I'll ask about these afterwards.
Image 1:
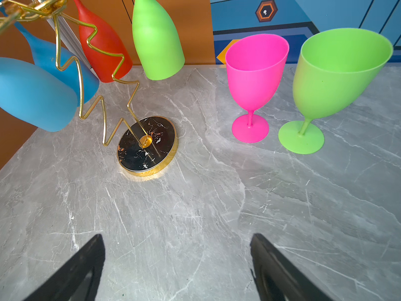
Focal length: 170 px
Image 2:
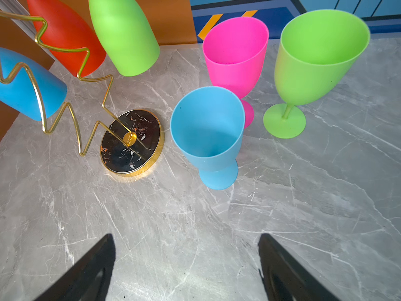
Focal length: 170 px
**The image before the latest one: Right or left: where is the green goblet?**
Right

